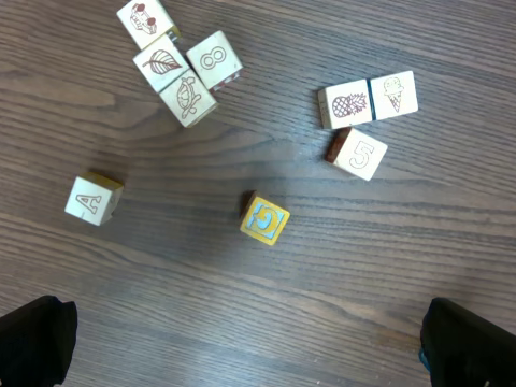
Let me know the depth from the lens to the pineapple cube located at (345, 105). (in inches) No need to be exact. The depth is 10 inches.
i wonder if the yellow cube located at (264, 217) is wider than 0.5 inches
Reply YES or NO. YES
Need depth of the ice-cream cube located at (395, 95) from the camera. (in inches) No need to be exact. Its depth is about 10 inches.
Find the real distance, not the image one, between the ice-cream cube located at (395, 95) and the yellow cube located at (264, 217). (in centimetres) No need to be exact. That's roughly 13 centimetres.
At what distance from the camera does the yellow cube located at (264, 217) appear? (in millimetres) The camera is 265 millimetres from the yellow cube located at (264, 217).
